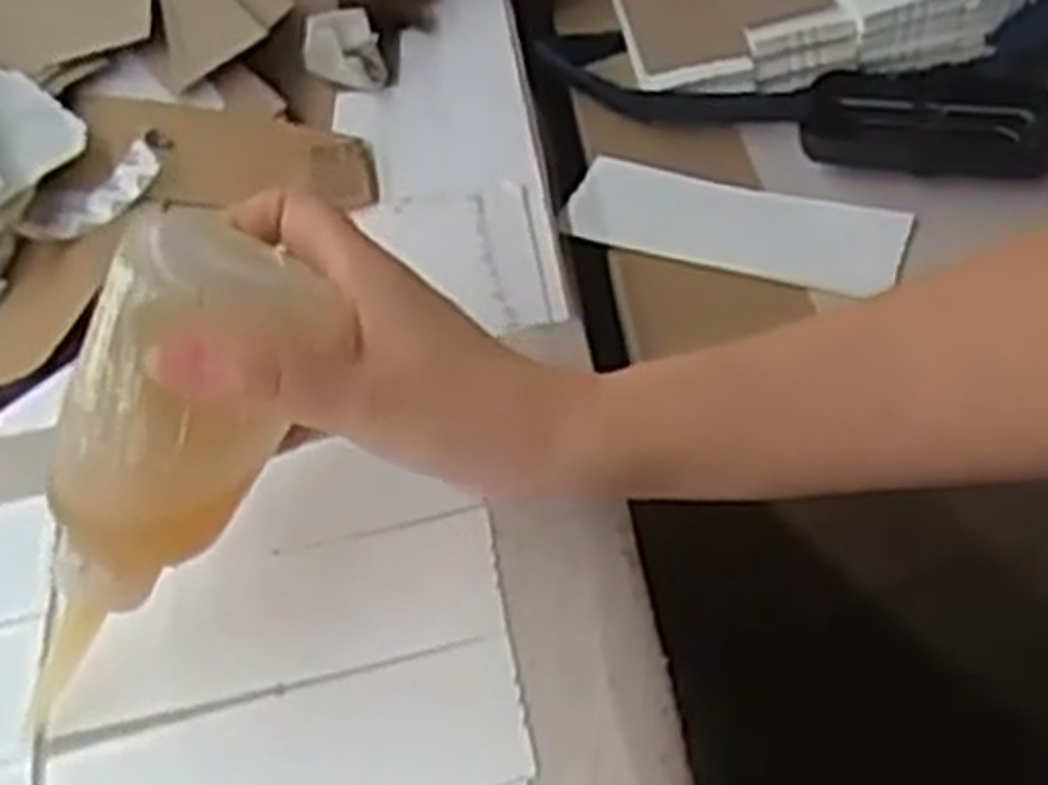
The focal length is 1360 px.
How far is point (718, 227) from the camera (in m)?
0.600
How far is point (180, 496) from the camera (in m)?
0.384
